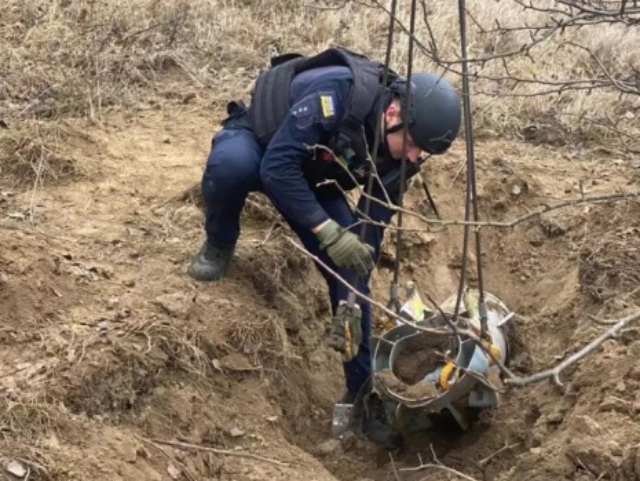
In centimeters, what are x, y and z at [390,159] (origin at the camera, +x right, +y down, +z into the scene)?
(29, -33, 418)

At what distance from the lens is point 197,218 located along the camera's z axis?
17.2 ft

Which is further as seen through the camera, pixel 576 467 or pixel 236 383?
pixel 236 383

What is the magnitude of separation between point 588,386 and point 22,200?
114 inches

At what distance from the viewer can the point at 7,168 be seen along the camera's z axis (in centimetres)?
539

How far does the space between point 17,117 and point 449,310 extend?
9.26 feet

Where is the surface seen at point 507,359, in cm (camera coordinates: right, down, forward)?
(85, 53, 465)

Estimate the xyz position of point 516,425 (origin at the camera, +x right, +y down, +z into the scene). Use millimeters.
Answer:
(826, 774, 4325)

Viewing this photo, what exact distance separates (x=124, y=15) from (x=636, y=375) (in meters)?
4.63

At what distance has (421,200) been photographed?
229 inches

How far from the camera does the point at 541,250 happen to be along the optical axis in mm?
5613

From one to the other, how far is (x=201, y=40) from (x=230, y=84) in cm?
65

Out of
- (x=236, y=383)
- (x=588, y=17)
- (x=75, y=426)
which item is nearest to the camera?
(x=588, y=17)

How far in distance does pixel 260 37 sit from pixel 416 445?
4071 mm

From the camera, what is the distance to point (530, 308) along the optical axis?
209 inches

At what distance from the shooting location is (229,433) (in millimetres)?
4104

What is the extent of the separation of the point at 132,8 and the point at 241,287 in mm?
3303

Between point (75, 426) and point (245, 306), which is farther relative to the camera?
point (245, 306)

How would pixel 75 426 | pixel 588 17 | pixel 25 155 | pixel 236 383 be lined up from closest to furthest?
pixel 588 17
pixel 75 426
pixel 236 383
pixel 25 155

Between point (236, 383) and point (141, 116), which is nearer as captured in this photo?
point (236, 383)

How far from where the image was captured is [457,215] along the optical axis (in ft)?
19.1

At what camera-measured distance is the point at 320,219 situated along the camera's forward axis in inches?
160

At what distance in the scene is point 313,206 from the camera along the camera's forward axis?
4063 mm
